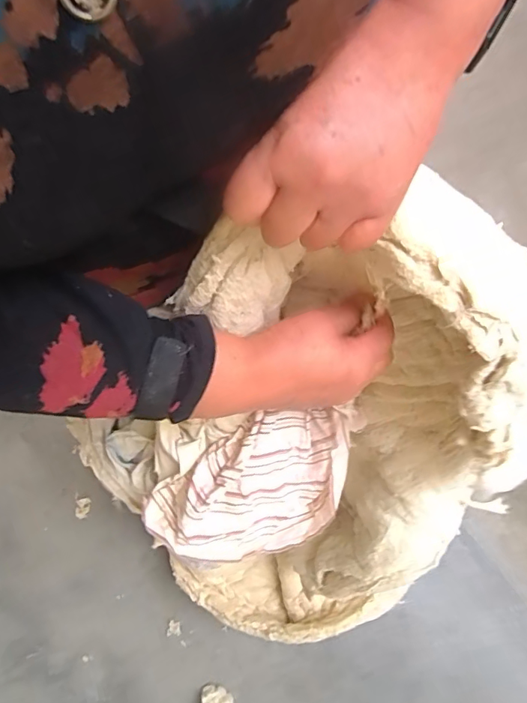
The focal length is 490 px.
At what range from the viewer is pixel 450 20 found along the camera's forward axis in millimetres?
237

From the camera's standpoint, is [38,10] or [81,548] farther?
[81,548]

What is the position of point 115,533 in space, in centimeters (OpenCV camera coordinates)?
(-35.6, 43.9, 114.0)

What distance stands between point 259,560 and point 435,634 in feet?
1.49

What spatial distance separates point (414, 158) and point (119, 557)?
1.13 m

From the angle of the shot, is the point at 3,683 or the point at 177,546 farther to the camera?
the point at 3,683

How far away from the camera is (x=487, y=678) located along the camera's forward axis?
1.05 metres

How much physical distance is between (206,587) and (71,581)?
0.34m

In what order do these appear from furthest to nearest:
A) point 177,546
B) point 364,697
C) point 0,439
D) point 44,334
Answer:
point 0,439
point 364,697
point 177,546
point 44,334

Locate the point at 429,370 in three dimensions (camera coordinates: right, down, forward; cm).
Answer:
(17.3, 2.1, 51.4)

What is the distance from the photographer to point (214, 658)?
1.06 meters

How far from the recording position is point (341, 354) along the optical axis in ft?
1.17

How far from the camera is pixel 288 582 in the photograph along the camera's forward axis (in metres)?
0.92

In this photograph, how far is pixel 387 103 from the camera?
9.71 inches

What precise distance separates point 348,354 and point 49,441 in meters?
1.05

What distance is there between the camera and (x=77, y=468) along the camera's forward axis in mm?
1188

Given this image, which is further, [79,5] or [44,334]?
[44,334]

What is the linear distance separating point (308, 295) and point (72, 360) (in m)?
0.23

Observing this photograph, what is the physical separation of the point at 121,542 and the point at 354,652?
0.59 m

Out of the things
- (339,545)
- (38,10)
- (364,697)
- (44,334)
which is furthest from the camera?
(364,697)

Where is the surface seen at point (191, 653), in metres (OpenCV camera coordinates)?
(-0.163, 0.685, 1.063)

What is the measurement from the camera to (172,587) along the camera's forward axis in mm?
1125

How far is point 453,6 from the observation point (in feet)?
0.77
